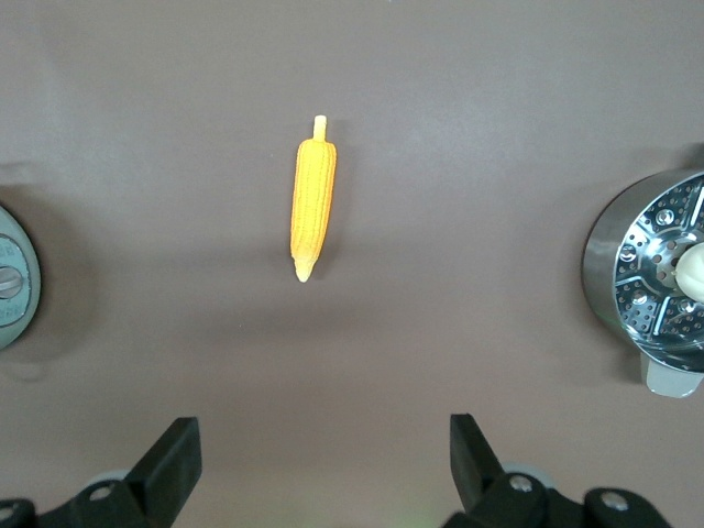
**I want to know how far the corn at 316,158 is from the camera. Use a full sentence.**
The depth of the corn at 316,158 is 518mm.

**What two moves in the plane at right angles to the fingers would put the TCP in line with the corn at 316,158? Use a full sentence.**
To face the corn at 316,158 head-on, the hand should translate 32mm to the left and 147mm up.

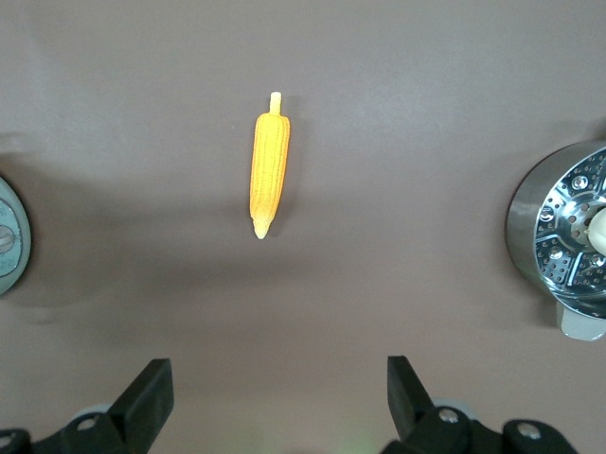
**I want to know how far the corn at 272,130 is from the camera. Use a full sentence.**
The depth of the corn at 272,130 is 504mm.

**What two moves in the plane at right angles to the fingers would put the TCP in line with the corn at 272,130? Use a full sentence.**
To face the corn at 272,130 head-on, the hand should translate 31mm to the left and 155mm up.

